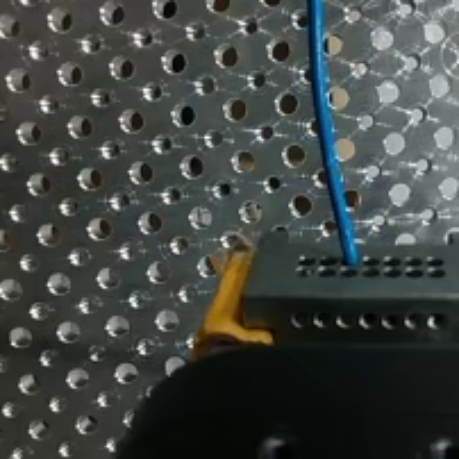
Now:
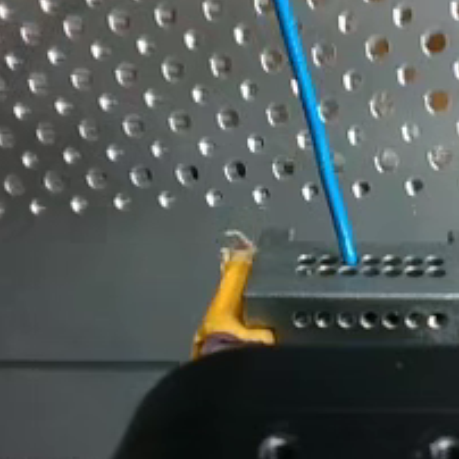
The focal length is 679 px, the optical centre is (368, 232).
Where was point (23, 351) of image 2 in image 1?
out of view
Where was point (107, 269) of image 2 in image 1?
out of view
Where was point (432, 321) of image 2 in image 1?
moved
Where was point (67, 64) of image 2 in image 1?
out of view
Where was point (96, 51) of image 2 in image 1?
out of view
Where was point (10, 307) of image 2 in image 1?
out of view
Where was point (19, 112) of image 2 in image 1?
out of view
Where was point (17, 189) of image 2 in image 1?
out of view
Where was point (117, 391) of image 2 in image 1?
out of view
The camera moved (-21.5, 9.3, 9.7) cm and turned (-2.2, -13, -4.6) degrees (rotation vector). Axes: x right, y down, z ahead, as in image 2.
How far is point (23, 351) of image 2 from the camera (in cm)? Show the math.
In image 1: out of view, so can't triangulate
Estimated depth: about 30.2 cm
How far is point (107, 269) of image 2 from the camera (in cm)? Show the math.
In image 1: out of view, so can't triangulate
Estimated depth: about 28.5 cm
